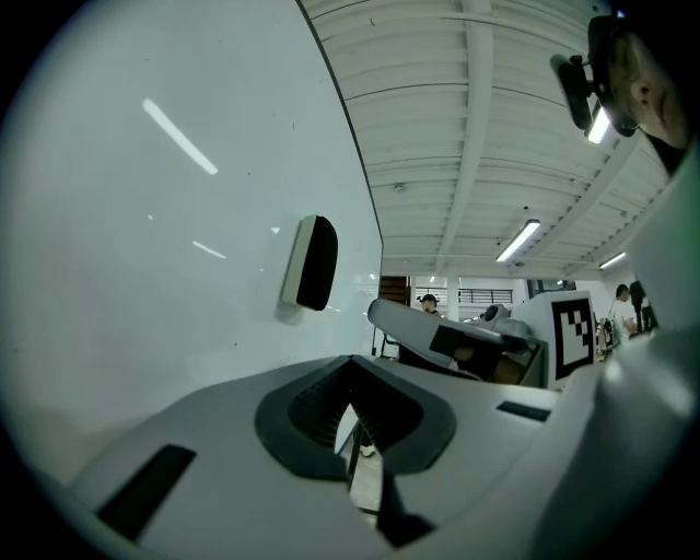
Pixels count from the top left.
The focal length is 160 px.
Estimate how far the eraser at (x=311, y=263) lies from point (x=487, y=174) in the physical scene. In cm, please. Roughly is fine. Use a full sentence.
As the crow flies, point (x=487, y=174) to the eraser at (x=311, y=263) is 220 centimetres.
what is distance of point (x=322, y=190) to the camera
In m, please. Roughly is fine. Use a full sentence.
Point (x=322, y=190) is at a depth of 0.24 metres.
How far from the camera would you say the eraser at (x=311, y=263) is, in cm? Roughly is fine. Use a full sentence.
The eraser at (x=311, y=263) appears at a camera distance of 18 centimetres.
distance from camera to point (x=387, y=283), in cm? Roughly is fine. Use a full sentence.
In camera coordinates, point (x=387, y=283) has a depth of 346 centimetres.
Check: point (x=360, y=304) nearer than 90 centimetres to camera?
Yes
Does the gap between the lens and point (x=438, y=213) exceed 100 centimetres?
Yes
